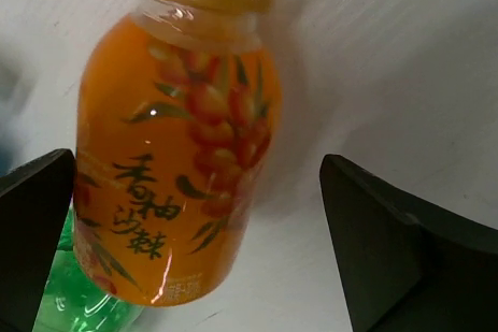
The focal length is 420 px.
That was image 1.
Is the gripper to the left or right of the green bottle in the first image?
right
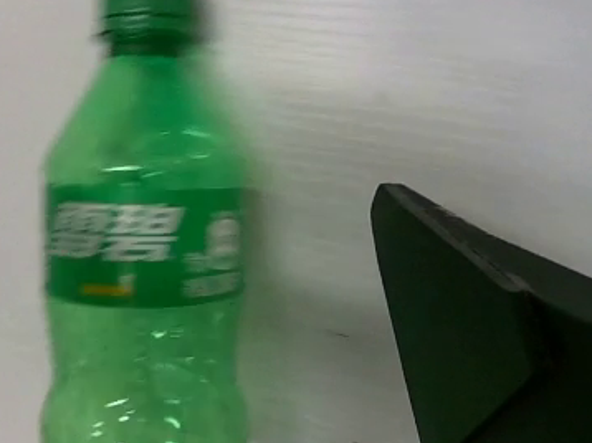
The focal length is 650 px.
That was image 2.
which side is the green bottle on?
left
